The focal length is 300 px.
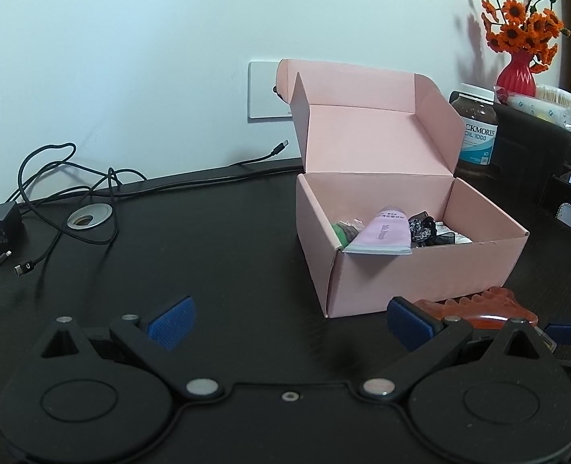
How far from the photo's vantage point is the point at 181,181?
0.382 meters

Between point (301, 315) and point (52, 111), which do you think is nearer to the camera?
point (301, 315)

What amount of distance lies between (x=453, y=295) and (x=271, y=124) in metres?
0.367

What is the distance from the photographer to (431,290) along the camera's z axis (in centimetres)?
19.4

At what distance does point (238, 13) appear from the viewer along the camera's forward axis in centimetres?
34.8

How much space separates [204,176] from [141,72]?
0.177 metres

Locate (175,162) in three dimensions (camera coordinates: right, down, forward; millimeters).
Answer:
(-162, -102, 418)

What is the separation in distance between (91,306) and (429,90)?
16.21 inches

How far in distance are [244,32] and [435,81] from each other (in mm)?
441

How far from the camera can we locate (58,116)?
1.001 feet

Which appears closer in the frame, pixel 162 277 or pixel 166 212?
pixel 162 277

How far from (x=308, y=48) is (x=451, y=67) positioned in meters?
0.394

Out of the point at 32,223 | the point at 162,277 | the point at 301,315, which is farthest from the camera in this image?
the point at 32,223

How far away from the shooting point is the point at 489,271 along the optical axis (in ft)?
0.650

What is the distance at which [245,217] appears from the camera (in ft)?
1.018

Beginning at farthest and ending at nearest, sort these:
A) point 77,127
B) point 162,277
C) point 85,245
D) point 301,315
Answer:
point 77,127 > point 85,245 > point 162,277 > point 301,315

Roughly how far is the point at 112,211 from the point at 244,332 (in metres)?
0.228

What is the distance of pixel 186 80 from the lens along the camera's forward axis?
0.369 meters

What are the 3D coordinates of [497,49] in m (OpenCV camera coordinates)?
(0.530, -0.457, 0.510)

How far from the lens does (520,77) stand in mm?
488

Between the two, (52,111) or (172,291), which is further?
(52,111)

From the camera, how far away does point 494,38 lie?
1.628 feet

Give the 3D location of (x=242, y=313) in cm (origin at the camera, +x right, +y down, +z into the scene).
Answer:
(-3.0, 5.5, 19.9)
